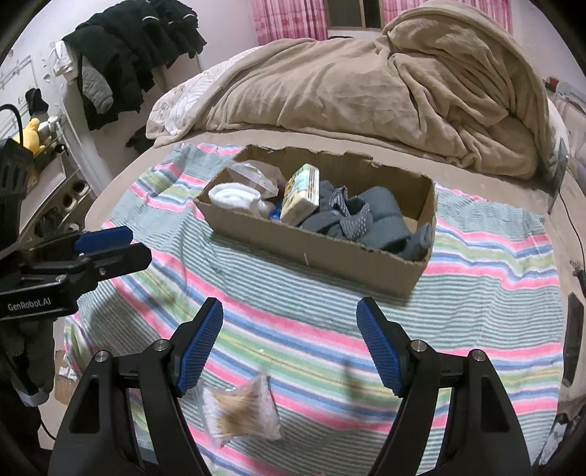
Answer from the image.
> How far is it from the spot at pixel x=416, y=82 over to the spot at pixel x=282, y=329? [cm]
51.5
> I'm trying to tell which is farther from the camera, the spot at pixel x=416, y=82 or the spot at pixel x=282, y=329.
spot at pixel x=416, y=82
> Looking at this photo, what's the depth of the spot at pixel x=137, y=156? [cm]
146.9
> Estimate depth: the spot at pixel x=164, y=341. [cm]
7.4
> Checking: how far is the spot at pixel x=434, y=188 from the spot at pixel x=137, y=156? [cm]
200.8
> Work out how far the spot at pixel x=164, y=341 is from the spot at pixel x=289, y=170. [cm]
27.2
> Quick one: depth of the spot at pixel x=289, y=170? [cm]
30.3
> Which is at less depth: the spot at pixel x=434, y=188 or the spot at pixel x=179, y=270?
spot at pixel x=434, y=188
